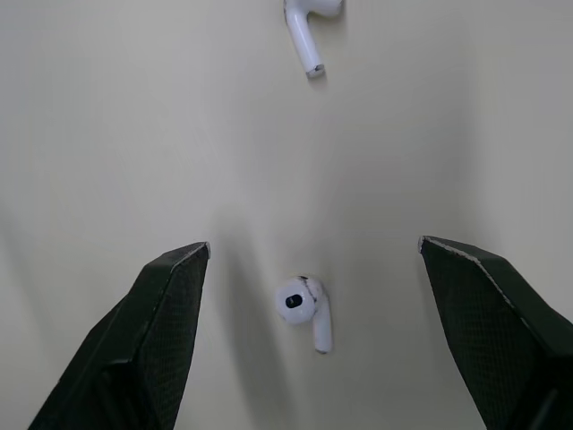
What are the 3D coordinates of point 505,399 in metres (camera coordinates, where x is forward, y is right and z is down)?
(0.065, 0.041, 0.034)

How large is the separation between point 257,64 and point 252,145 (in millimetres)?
26

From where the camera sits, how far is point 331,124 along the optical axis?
11.2 centimetres

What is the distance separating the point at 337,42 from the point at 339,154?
34 millimetres

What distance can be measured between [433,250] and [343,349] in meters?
0.054

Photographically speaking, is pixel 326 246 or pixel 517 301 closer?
pixel 517 301

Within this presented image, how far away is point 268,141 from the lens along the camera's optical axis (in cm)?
11.7

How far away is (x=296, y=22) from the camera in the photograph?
105 mm

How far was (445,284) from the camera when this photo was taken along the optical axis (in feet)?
0.288

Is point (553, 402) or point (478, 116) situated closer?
point (553, 402)

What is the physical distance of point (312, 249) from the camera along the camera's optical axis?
0.122 m

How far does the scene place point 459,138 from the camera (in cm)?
11.2

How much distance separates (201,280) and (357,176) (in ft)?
0.195

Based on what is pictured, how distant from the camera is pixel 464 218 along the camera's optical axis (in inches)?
4.56

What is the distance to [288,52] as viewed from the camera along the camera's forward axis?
0.110m

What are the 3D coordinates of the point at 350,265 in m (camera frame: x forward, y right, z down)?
(0.121, 0.022, 0.017)

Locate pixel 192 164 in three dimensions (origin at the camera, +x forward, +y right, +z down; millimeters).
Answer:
(121, -33, -18)

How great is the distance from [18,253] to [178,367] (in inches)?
4.04

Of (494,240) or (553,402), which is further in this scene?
(494,240)

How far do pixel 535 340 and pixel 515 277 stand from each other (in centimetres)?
1.5

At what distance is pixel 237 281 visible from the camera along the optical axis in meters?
0.127
